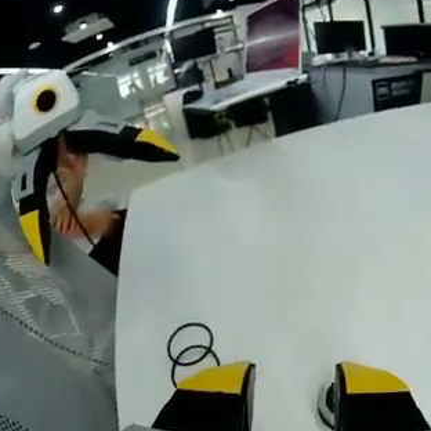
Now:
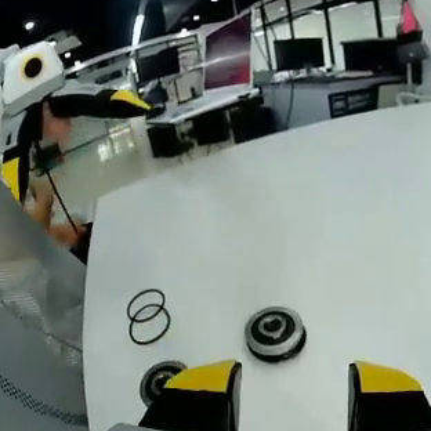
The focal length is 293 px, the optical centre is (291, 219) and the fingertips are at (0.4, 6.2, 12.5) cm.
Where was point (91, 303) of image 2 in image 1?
[123, 306]
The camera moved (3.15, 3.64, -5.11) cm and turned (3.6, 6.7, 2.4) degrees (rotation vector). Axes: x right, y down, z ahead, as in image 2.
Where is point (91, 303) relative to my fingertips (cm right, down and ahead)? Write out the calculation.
In image 1: (123, 306)
Lens distortion: too large to triangulate
Estimated depth ~ 25.8 cm
Right of the camera ~ -21.9 cm
Down from the camera ~ 9.2 cm
Offset = (right, down, depth) - fingertips = (-21.9, 9.2, 25.8) - (0.4, 6.2, 12.5) = (-22.3, 3.0, 13.3) cm
Between the fingers? no
